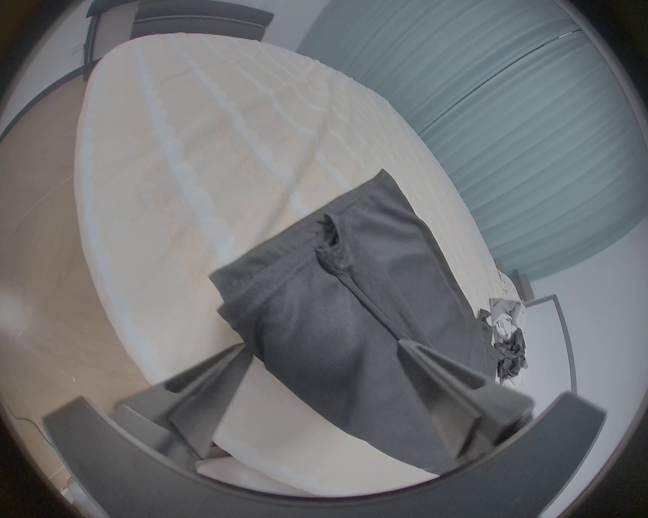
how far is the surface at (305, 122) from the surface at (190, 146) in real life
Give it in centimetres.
~16.3cm
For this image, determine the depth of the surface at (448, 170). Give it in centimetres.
~116.8cm
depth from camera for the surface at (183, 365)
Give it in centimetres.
~7.0cm
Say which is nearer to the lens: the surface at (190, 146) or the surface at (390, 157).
the surface at (190, 146)
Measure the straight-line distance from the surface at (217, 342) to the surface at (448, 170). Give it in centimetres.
~173.3cm
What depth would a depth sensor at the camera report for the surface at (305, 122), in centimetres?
~20.6cm
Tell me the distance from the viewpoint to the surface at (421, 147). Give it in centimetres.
~73.8cm
